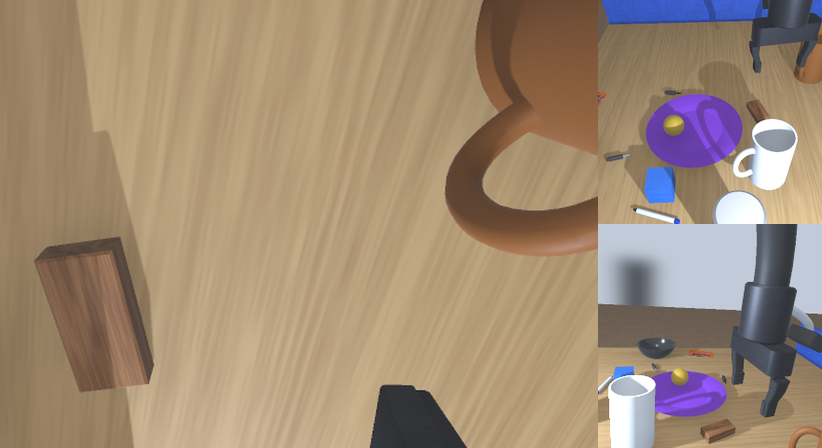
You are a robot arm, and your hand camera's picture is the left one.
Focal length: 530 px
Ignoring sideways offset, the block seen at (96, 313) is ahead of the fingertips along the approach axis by 3.4 inches.
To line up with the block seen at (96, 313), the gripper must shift left.
